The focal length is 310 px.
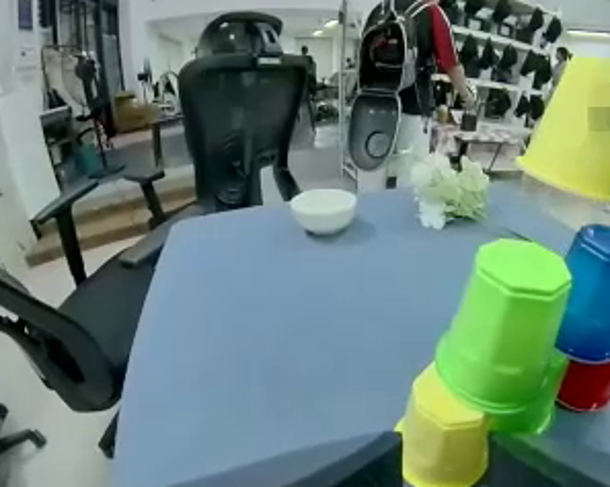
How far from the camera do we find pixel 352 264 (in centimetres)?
41.9

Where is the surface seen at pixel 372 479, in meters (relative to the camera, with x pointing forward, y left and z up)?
(0.081, -0.015, -0.074)

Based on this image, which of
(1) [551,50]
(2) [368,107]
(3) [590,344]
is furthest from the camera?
(1) [551,50]

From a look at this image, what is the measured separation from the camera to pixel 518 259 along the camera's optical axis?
4.73 inches

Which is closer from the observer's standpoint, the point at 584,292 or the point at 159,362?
the point at 584,292

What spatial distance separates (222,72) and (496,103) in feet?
8.81

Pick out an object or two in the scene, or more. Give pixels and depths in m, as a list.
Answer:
- small yellow cup (446, 438): 0.135 m
- green cup (508, 333): 0.113 m

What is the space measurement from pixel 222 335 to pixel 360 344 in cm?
14.5

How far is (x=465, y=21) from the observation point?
2.16m

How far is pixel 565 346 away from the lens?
14.2 cm

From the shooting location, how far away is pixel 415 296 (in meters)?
0.34

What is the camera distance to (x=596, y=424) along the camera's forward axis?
14.8 cm

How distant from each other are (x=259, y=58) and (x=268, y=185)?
433mm

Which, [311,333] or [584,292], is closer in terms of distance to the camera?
[584,292]

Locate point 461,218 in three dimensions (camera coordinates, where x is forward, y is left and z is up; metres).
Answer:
(0.503, -0.269, 0.050)

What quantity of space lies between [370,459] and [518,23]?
3.49 meters

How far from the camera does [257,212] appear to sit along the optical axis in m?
0.61

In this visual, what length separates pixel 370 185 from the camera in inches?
81.89
